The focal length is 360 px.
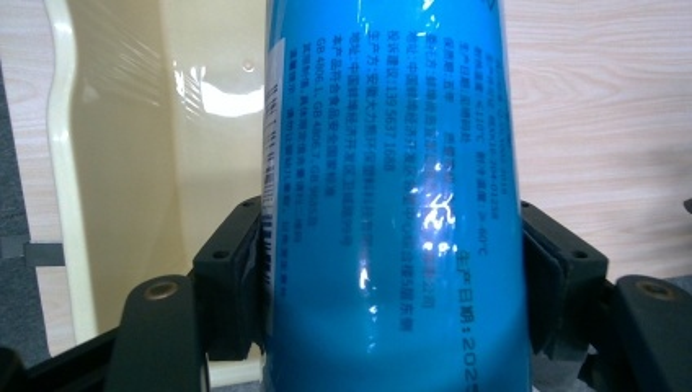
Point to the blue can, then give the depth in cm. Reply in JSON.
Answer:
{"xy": [392, 164], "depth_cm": 6.4}

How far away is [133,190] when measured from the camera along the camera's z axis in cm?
23.8

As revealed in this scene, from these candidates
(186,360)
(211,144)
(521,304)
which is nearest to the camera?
(186,360)

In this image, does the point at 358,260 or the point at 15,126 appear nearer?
the point at 358,260

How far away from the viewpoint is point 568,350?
72mm

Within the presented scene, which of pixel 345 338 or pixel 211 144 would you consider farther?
pixel 211 144

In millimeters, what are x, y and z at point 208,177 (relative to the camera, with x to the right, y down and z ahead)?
(-125, -17, 320)

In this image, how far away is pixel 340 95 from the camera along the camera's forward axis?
67 millimetres

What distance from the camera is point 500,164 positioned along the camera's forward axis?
0.072 m

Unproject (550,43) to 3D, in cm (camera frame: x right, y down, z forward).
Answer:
(22.3, -16.7, 38.4)

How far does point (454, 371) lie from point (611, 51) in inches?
19.08

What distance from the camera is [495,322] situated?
0.217 ft

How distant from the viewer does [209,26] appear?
1.013ft

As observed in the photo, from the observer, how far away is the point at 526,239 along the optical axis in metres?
0.080

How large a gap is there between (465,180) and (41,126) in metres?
0.363

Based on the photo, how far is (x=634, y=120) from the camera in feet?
1.381

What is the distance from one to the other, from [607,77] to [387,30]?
0.461 metres

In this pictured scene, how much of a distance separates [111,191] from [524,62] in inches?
15.74
